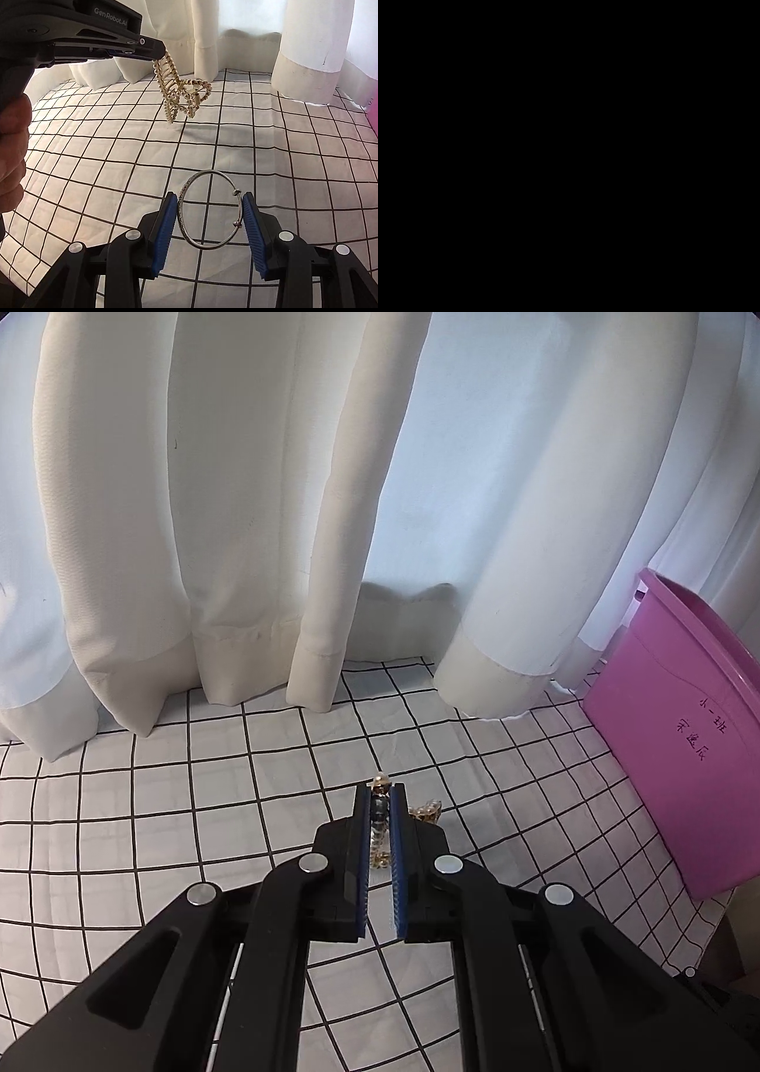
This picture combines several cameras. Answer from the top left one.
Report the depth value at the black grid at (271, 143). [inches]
~9.2 in
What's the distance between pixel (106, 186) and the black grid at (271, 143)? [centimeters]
~21.4 cm
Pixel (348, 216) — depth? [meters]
~0.157 m
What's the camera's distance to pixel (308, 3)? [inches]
~6.4 in
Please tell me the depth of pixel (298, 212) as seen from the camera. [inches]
~6.8 in
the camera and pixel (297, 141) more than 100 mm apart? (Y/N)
Y
